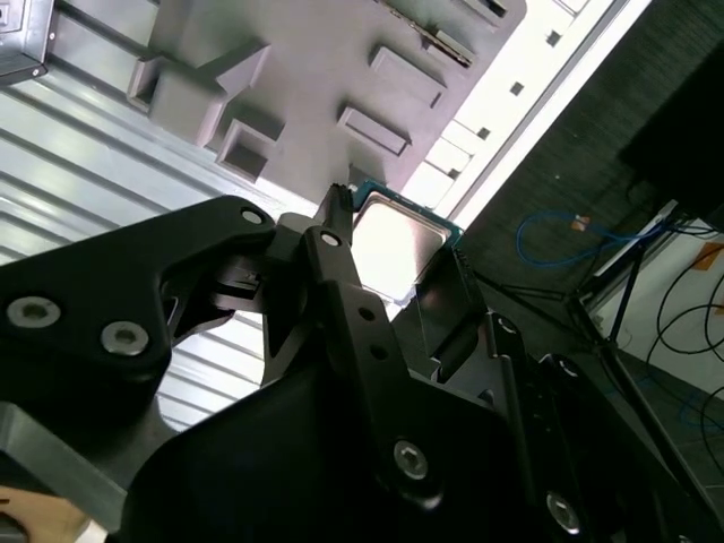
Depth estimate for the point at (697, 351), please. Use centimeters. 143.3 cm
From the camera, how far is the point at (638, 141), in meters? 1.185 m
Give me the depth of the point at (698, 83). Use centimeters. 109.5 cm
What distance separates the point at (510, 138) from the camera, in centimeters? 35.7 cm
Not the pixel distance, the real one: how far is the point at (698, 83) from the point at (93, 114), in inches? 52.3 in
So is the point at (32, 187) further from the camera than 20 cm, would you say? yes
